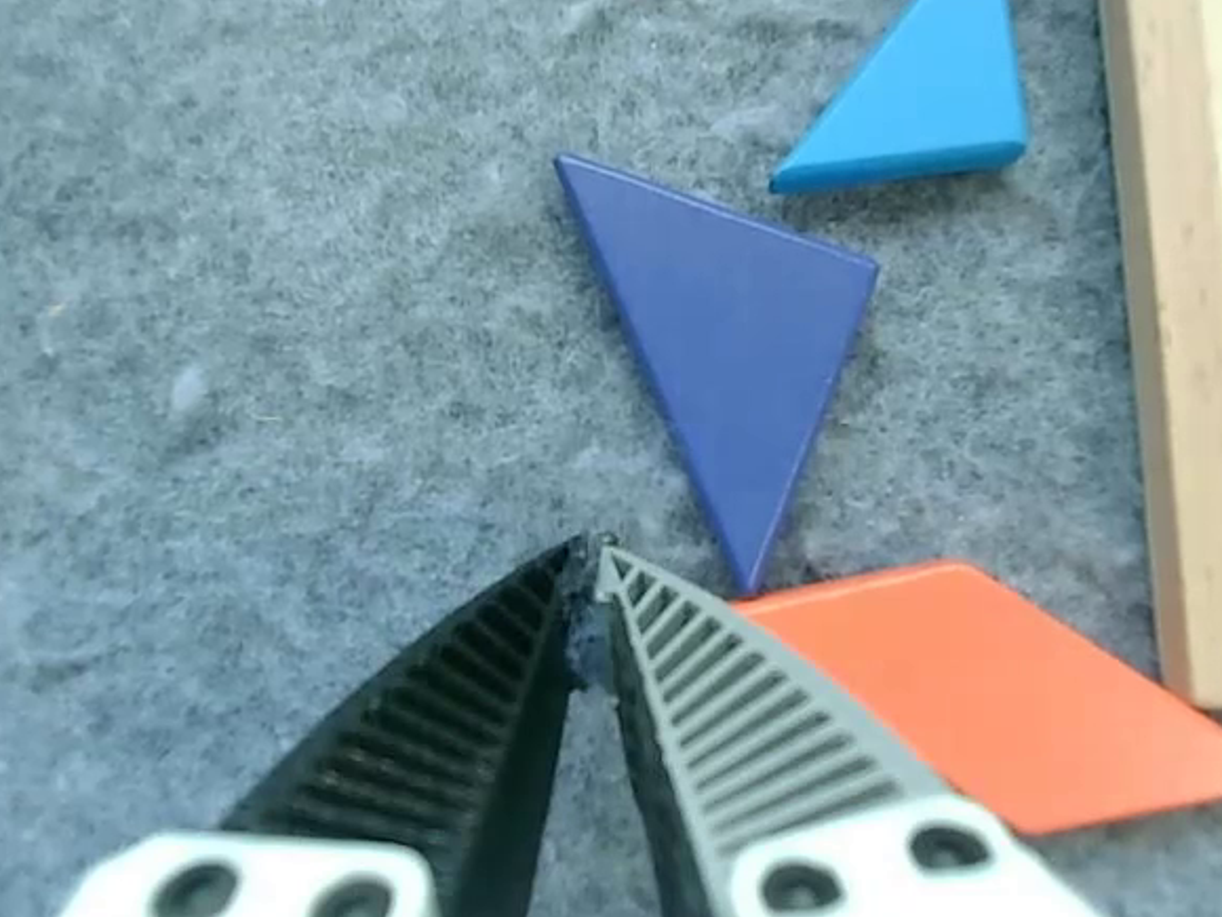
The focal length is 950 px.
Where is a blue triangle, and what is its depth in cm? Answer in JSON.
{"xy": [934, 102], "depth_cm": 12.7}
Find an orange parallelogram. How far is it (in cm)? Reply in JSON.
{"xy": [1022, 713], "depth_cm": 11.9}
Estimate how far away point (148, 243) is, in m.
0.144
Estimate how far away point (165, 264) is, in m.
0.144
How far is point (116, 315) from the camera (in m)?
0.144
